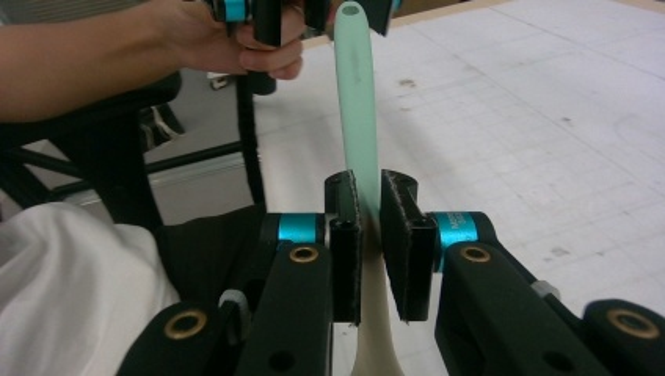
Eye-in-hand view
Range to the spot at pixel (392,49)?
That's 45.3 cm.
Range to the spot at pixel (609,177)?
That's 23.3 cm.
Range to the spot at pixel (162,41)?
That's 30.8 cm.
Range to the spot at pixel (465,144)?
That's 28.2 cm.
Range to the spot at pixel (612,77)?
That's 32.6 cm.
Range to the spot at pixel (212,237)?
That's 34.4 cm.
